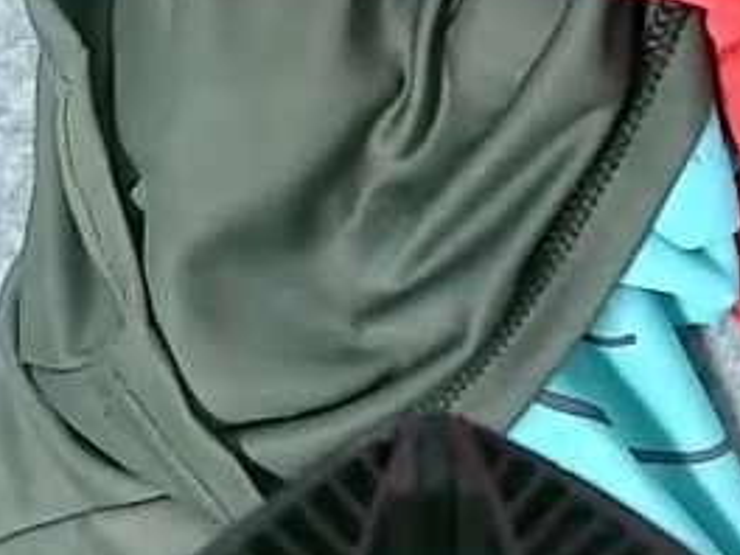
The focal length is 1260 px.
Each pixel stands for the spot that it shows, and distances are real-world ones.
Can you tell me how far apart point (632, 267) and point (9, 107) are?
6.35 inches

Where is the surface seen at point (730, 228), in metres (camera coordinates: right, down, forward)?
(0.066, -0.009, 0.227)

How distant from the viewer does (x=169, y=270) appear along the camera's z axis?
0.803 feet

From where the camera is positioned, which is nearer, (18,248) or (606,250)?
(606,250)

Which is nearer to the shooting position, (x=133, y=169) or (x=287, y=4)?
(x=287, y=4)

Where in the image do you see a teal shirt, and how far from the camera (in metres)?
(660,399), 0.252 metres

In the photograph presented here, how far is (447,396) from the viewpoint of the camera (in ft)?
0.799

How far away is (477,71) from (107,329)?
0.095m

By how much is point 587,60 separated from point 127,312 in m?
0.101

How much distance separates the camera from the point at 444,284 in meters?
0.239

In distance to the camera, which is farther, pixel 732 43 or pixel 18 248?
pixel 18 248

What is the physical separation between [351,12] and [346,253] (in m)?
0.047

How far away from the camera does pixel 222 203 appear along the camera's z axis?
242mm

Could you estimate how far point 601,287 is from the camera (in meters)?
0.232

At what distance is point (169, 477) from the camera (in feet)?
0.871

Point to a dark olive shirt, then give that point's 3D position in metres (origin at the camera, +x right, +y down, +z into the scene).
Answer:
[309, 149], at (-0.011, -0.024, 0.238)

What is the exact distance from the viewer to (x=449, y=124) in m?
0.237

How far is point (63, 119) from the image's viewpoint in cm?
27.0

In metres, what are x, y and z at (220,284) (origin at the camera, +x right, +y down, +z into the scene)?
(-0.028, 0.001, 0.245)
